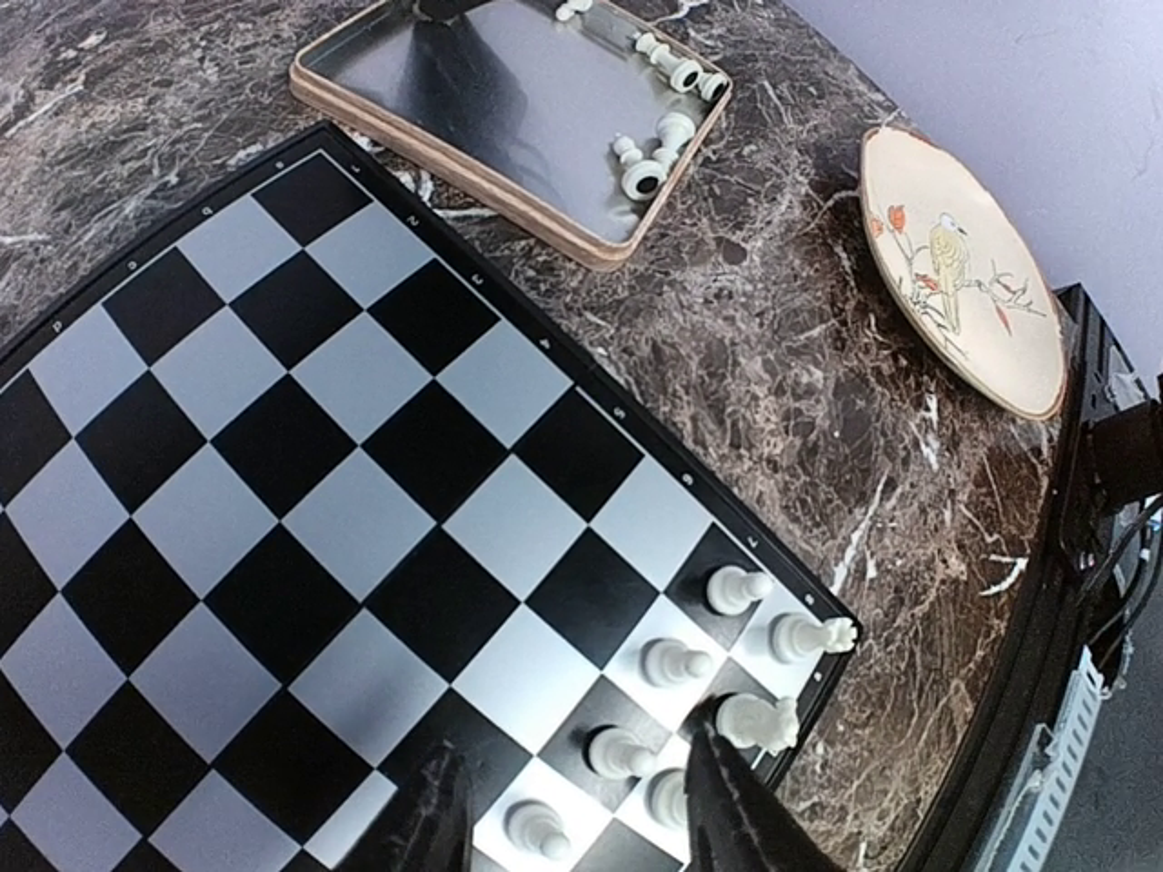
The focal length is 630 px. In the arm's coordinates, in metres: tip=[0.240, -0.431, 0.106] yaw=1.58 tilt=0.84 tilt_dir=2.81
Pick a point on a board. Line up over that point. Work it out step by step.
Board: at (337, 518)
Where the gripper would land: (484, 727)
Offset right in the image ≈ -0.043 m
Offset up in the image ≈ 0.055 m
Image right, in the arm's axes = (cos(yaw), sin(yaw)) = (cos(1.58), sin(1.58)) = (-0.009, 1.000)
Image up, in the arm's axes = (-sin(yaw), cos(yaw)) = (-1.000, -0.009)
Move = offset right × image right + offset up × image up = -0.043 × (-0.009, 1.000) + 0.055 × (-1.000, -0.009) = (-0.055, -0.043) m
Target = tip + move = (0.240, -0.431) + (-0.055, -0.043) = (0.185, -0.474) m
Length of the move = √((-0.055)² + (-0.043)²) = 0.070 m
Lined up before moving (within 0.02 m)? 0.070 ≥ 0.02, so no
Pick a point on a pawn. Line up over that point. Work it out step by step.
Pawn: at (733, 589)
Where the gripper would land: (484, 727)
Offset right in the image ≈ 0.075 m
Offset up in the image ≈ 0.039 m
Image right, in the arm's axes = (cos(yaw), sin(yaw)) = (cos(1.58), sin(1.58)) = (-0.009, 1.000)
Image up, in the arm's axes = (-sin(yaw), cos(yaw)) = (-1.000, -0.009)
Move = offset right × image right + offset up × image up = 0.075 × (-0.009, 1.000) + 0.039 × (-1.000, -0.009) = (-0.040, 0.075) m
Target = tip + move = (0.240, -0.431) + (-0.040, 0.075) = (0.200, -0.356) m
Length of the move = √((-0.040)² + 0.075²) = 0.085 m
Lined up before moving (within 0.02 m)? 0.085 ≥ 0.02, so no
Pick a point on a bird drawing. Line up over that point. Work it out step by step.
Bird drawing: at (947, 237)
Where the gripper would land: (484, 727)
Offset right in the image ≈ 0.280 m
Offset up in the image ≈ 0.252 m
Image right, in the arm's axes = (cos(yaw), sin(yaw)) = (cos(1.58), sin(1.58)) = (-0.009, 1.000)
Image up, in the arm's axes = (-sin(yaw), cos(yaw)) = (-1.000, -0.009)
Move = offset right × image right + offset up × image up = 0.280 × (-0.009, 1.000) + 0.252 × (-1.000, -0.009) = (-0.255, 0.278) m
Target = tip + move = (0.240, -0.431) + (-0.255, 0.278) = (-0.015, -0.153) m
Length of the move = √((-0.255)² + 0.278²) = 0.377 m
Lined up before moving (within 0.02 m)? 0.377 ≥ 0.02, so no
